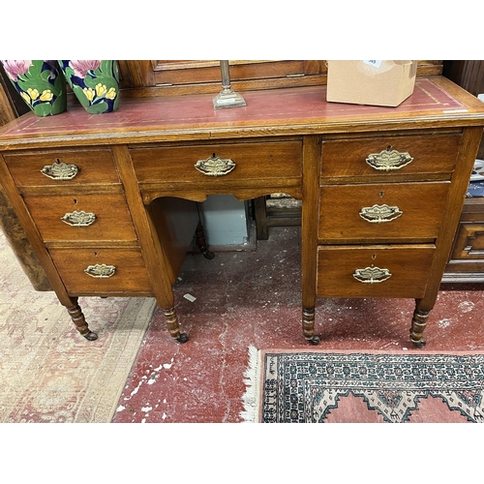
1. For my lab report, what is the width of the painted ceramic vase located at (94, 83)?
To fit around the painted ceramic vase located at (94, 83), the fingers should spread 0.6 feet.
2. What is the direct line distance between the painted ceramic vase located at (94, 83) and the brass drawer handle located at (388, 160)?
The segment joining the painted ceramic vase located at (94, 83) and the brass drawer handle located at (388, 160) has a length of 3.1 feet.
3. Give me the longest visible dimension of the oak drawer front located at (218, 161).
The longest side of the oak drawer front located at (218, 161) is approximately 1.6 feet.
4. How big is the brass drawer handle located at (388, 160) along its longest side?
The longest measurement of the brass drawer handle located at (388, 160) is around 0.4 feet.
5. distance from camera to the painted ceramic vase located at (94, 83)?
From the viewpoint of this photo, the painted ceramic vase located at (94, 83) is 5.4 feet away.
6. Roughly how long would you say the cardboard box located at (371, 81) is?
The longest visible dimension of the cardboard box located at (371, 81) is 0.8 feet.
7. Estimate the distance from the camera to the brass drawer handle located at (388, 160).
The brass drawer handle located at (388, 160) has a depth from the camera of 4.9 feet.
